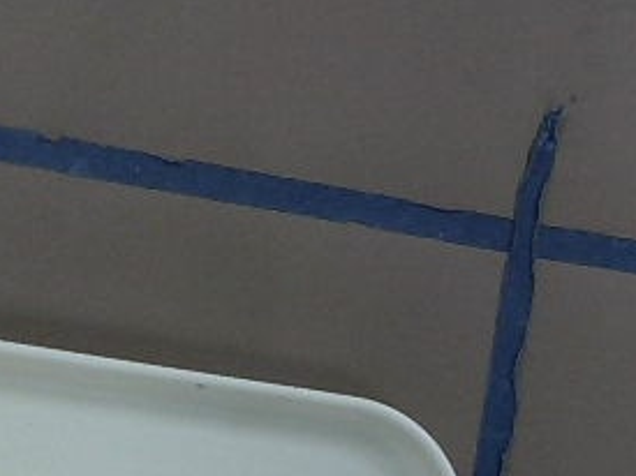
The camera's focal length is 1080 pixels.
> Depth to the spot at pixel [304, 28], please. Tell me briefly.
Measured from the camera, the spot at pixel [304, 28] is 0.314m away.
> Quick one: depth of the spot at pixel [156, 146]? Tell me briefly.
Along the camera's viewing axis, the spot at pixel [156, 146] is 0.308m out.
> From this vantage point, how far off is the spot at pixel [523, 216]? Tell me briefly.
The spot at pixel [523, 216] is at a depth of 0.305m.
